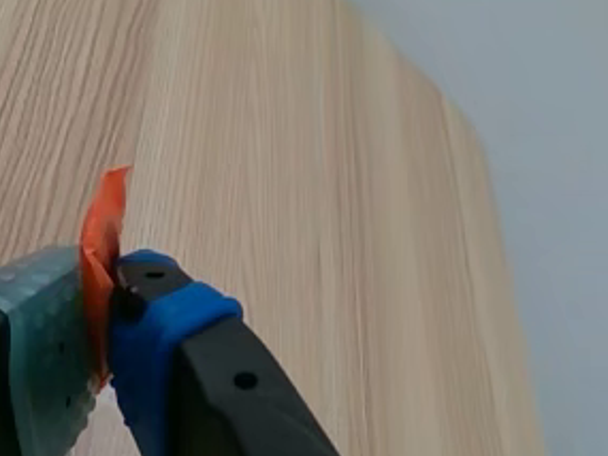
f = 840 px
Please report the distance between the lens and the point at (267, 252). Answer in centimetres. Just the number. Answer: 46.4
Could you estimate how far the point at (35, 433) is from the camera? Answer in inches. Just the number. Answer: 4.2
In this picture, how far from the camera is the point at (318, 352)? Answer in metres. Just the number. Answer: 0.460
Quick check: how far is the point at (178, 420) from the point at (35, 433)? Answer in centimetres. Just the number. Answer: 2.2
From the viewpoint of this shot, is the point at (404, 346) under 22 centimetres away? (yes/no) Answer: no
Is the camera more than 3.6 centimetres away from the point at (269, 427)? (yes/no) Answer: yes
